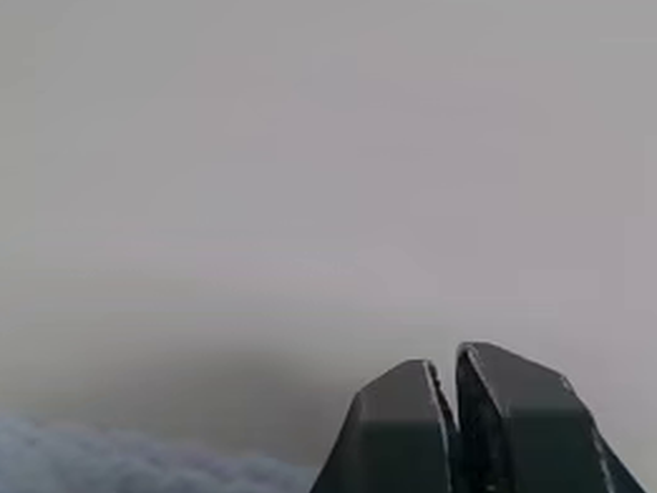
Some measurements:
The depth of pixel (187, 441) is 0.090 m.
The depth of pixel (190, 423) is 0.093 m.
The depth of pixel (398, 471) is 0.070 m.
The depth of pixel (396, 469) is 0.070 m.
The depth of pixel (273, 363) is 0.104 m.
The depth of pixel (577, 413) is 0.073 m.
